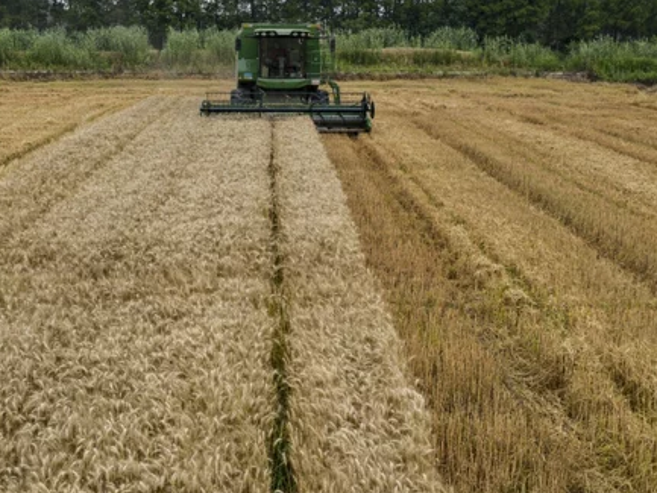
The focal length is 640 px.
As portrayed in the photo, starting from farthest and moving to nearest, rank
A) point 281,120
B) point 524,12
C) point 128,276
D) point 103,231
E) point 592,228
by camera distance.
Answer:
point 524,12, point 281,120, point 592,228, point 103,231, point 128,276

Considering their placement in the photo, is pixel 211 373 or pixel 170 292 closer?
pixel 211 373

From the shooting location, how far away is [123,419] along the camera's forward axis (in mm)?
2733

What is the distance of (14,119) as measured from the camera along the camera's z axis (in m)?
15.1

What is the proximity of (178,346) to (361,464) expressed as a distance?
4.59 ft

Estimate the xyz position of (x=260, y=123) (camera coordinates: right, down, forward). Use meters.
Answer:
(-1.46, -2.61, 13.47)

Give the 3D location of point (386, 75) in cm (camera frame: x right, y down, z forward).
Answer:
(293, -890, 3352)

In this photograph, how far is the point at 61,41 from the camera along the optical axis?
1339 inches

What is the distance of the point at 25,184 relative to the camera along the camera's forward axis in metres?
7.73

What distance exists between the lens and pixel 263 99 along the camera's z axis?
1485 centimetres

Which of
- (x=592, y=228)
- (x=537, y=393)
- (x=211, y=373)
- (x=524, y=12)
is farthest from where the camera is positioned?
(x=524, y=12)

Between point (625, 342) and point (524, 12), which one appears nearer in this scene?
point (625, 342)

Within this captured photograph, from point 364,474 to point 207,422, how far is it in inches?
28.4

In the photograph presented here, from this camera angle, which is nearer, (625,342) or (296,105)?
(625,342)

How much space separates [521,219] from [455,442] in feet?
15.9

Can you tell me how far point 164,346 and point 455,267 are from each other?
3.18 metres

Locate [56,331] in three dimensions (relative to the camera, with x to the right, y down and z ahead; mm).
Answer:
(-1649, 516, 3737)

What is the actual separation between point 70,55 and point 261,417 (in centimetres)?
3451

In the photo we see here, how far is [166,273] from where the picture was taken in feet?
15.9

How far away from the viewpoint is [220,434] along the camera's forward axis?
270cm

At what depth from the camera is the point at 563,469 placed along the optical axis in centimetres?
299

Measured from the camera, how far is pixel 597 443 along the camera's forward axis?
3.29 metres

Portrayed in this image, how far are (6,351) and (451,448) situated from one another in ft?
7.89
